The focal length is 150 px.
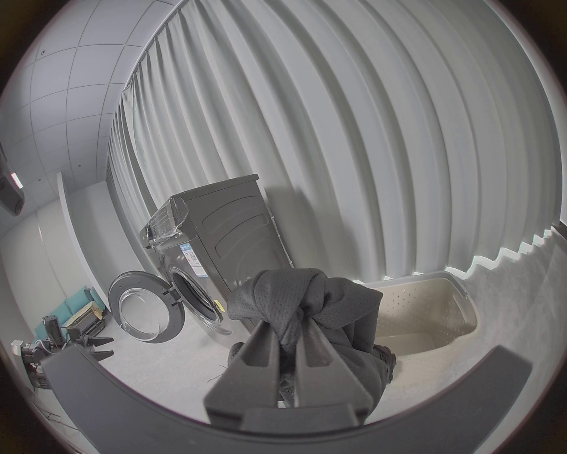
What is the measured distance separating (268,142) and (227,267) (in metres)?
0.671

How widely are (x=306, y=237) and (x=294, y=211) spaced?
177mm

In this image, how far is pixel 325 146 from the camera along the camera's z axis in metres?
0.684

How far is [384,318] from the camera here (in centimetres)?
49.1

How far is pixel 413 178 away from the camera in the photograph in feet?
1.867

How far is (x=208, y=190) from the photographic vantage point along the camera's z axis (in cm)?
43.7

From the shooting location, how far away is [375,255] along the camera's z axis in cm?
73.7

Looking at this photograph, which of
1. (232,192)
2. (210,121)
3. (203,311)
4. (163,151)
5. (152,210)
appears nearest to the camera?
(232,192)

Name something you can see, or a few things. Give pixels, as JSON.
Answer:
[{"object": "dark grey garment", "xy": [306, 306]}, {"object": "cream laundry basket", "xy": [425, 306]}]

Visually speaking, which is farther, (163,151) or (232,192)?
(163,151)

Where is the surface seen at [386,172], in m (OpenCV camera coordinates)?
(0.451, -0.241, 0.582)

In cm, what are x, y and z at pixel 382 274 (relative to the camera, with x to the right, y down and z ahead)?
(58.5, 28.6, 79.2)

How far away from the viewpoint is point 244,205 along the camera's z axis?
569 millimetres

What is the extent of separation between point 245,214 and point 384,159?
628mm

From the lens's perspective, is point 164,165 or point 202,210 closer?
point 202,210

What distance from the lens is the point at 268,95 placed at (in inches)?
23.94

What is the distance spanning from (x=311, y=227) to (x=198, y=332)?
1171mm

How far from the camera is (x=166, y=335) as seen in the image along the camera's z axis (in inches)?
24.40
